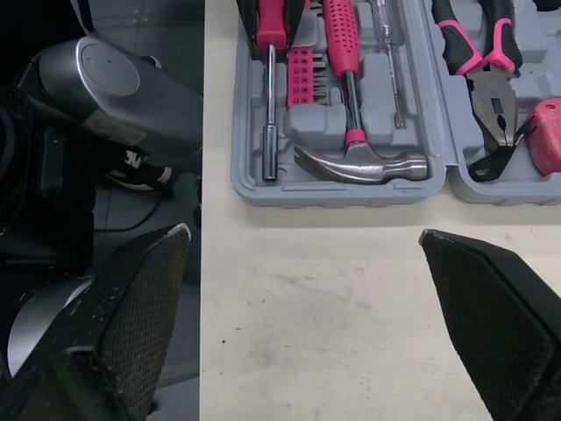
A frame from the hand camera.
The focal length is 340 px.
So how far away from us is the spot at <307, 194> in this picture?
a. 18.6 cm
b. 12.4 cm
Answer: a.
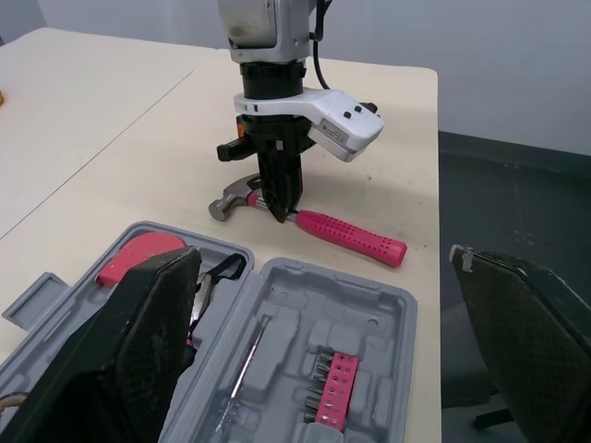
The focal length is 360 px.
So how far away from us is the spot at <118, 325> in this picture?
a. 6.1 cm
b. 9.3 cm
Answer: a.
